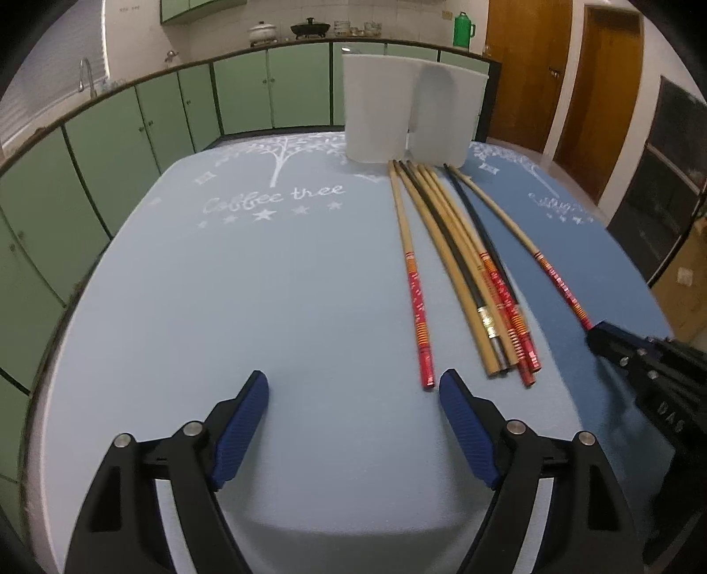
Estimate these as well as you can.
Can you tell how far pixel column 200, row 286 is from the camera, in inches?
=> 6.2 in
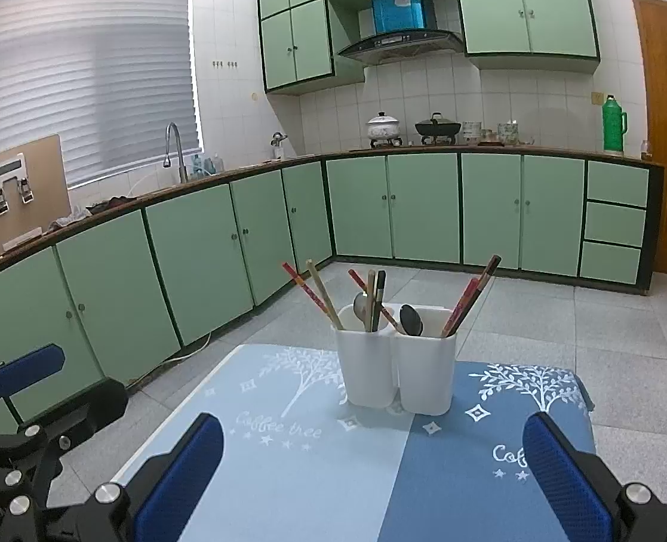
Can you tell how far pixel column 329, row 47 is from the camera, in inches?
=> 87.8 in
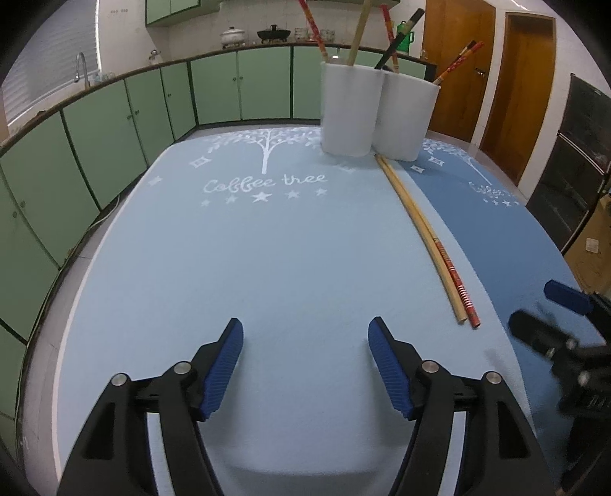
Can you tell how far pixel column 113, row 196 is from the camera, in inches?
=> 40.3 in
